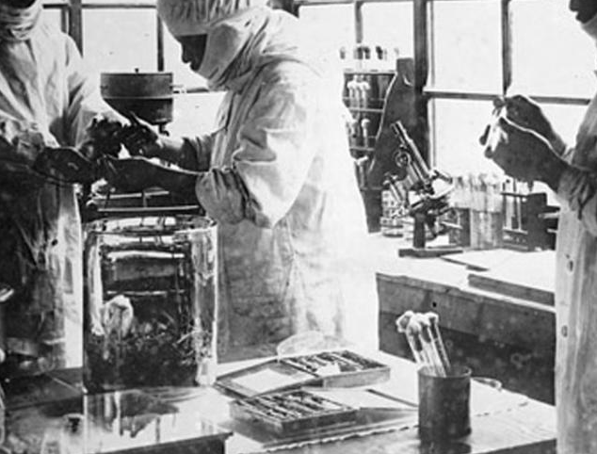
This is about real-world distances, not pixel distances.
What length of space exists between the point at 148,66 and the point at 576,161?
287 cm

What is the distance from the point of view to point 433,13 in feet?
14.2

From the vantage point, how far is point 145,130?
2.88 meters

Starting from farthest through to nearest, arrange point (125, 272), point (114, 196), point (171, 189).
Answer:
point (114, 196) > point (171, 189) > point (125, 272)

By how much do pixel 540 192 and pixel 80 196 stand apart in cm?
142

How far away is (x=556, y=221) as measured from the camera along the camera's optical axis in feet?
12.4

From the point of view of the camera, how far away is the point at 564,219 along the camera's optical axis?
225cm

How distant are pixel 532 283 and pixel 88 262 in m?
1.51

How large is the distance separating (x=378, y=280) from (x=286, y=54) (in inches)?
41.9

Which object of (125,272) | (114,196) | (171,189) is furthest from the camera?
(114,196)

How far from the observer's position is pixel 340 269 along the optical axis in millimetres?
2956

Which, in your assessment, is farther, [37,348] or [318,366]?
[37,348]

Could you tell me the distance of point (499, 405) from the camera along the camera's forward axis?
7.00 ft

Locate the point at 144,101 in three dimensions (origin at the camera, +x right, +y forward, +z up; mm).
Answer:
(-531, 4522, 434)

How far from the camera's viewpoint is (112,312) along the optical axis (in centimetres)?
202

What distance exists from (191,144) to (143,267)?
1077 millimetres

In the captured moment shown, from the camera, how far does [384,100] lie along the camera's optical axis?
445 centimetres

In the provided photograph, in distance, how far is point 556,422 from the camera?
208 centimetres

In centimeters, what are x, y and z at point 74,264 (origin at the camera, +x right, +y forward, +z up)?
(-54, 319, -9)

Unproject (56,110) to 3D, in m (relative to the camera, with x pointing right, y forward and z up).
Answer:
(-0.58, 3.17, 0.28)

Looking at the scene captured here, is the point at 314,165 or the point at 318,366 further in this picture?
the point at 314,165

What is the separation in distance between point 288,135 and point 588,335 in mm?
803
